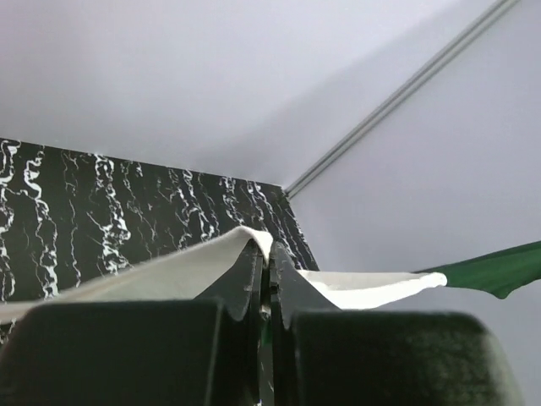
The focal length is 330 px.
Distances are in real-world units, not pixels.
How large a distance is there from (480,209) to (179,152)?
2.486 feet

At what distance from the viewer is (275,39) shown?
640 millimetres

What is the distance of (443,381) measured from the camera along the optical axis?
3.0 cm

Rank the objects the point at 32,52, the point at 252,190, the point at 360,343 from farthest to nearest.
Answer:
the point at 252,190, the point at 32,52, the point at 360,343

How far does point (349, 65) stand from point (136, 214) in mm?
593

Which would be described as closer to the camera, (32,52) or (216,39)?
(32,52)

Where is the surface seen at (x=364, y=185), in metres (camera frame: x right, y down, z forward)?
(0.284, -0.063, 1.008)

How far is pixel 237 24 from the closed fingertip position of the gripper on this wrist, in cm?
55.9

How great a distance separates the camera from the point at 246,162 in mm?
962

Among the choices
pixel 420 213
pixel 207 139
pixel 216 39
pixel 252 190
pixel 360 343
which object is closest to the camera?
pixel 360 343

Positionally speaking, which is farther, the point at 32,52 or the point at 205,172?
the point at 205,172

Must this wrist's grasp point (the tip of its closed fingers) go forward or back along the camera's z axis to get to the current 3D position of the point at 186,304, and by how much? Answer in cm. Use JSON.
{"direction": "back", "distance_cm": 11.5}

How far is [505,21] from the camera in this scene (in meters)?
0.78

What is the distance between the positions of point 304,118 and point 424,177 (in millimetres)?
363

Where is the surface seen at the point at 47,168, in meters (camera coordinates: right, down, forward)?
(-0.434, -0.072, 0.631)

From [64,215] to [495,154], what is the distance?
3.121 ft

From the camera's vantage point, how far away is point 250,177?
3.402 ft

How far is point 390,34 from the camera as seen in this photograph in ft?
2.43

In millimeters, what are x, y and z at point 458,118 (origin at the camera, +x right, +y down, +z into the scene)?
(481, -225, 840)

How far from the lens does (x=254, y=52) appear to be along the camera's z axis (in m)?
0.65

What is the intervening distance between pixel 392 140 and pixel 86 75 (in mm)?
777

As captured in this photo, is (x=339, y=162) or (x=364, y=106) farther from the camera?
(x=339, y=162)

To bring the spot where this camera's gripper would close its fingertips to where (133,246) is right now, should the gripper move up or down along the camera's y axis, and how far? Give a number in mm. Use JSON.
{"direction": "down", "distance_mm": 61}

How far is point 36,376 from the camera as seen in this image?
1.17 inches

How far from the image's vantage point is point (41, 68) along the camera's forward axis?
52.8 centimetres

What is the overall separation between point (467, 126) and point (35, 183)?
3.179 feet

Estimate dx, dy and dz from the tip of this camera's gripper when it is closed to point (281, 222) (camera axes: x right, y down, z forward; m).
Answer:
(0.033, 0.030, 0.884)
